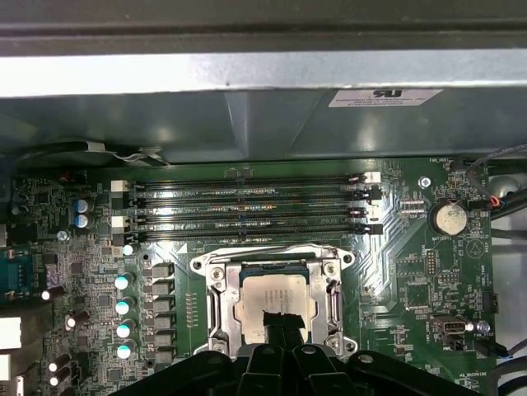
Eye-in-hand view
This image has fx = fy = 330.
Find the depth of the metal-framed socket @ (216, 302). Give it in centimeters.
The metal-framed socket @ (216, 302) sits about 20.2 cm away.
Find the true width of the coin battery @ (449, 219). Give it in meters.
Looks like 0.025 m.
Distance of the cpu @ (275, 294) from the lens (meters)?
I'd estimate 0.200 m.
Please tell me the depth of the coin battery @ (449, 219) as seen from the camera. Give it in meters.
Approximately 0.207 m.
